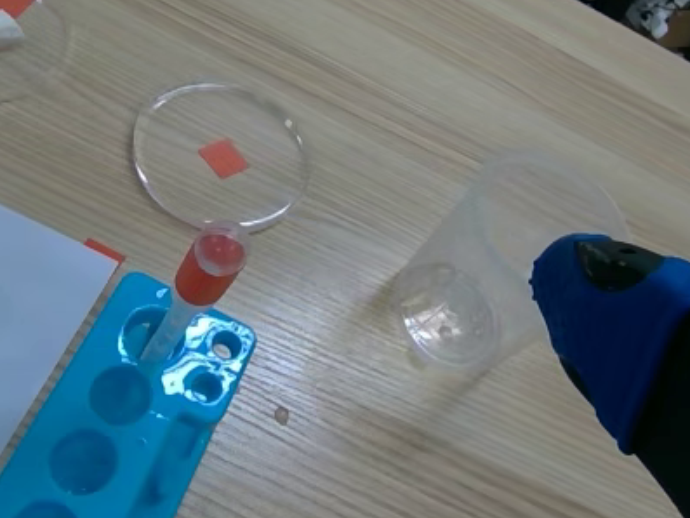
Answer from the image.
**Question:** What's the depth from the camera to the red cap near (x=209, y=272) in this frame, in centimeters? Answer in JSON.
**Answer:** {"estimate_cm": 14.9}

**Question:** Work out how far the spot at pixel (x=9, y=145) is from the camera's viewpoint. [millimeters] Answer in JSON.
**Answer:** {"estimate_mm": 314}

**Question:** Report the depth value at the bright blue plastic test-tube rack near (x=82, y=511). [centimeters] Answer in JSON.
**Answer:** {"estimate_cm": 19.1}

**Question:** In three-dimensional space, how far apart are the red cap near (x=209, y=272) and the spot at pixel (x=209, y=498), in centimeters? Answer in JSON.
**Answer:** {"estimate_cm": 15.9}

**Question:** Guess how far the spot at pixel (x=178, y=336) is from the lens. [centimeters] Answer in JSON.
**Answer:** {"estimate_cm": 19.4}

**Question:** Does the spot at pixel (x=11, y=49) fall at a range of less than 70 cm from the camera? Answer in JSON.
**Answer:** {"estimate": true}

